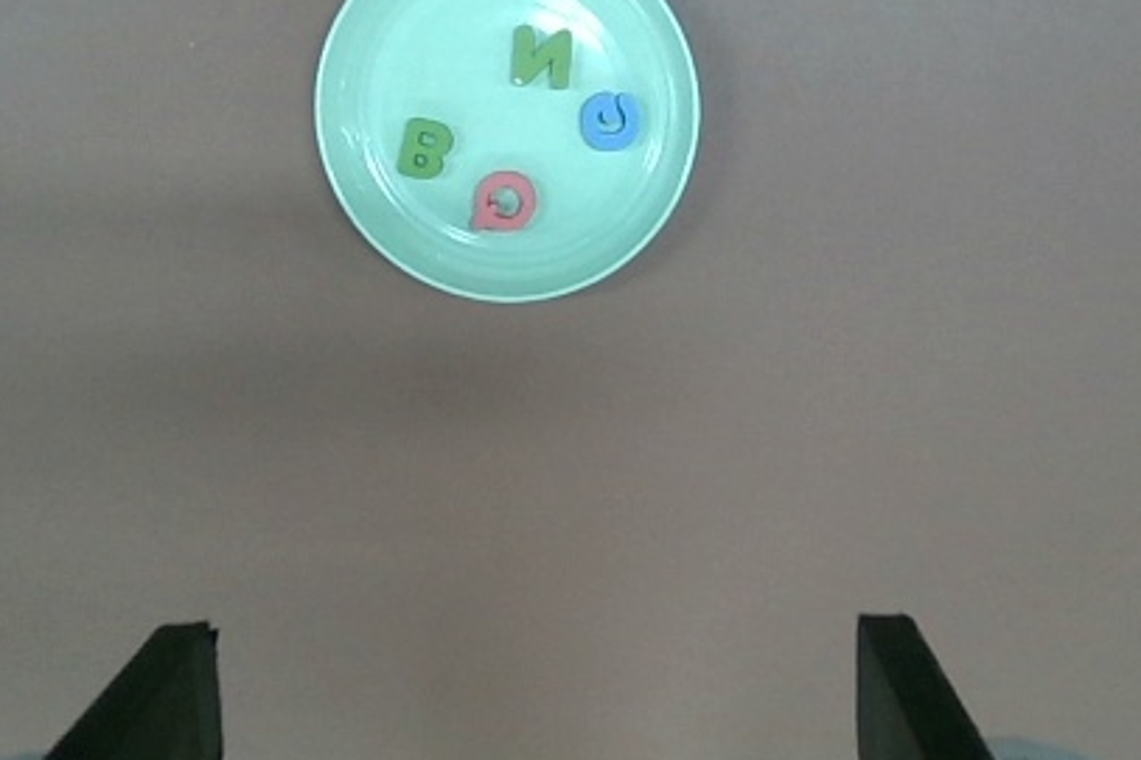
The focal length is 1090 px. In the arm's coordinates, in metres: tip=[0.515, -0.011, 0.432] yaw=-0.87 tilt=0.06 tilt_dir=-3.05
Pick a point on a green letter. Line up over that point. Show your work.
Green letter: at (536, 54)
Spot straight below the gripper: (610, 220)
Gap right in the image: about -0.037 m
Gap up in the image: about 0.088 m
Image right, in the arm's axes = (cos(yaw), sin(yaw)) = (cos(-0.87), sin(-0.87)) = (0.645, -0.764)
Image up, in the arm's axes = (-sin(yaw), cos(yaw)) = (0.764, 0.645)
Move = gap right * image right + gap up * image up = -0.037 * (0.645, -0.764) + 0.088 * (0.764, 0.645) = (0.043, 0.085) m
New position = tip + move = (0.515, -0.011) + (0.043, 0.085) = (0.558, 0.074) m
Distance to move = sqrt(0.043^2 + 0.085^2) = 0.095 m
Lined up before moving (within 0.02 m)? 0.095 >= 0.02, so no
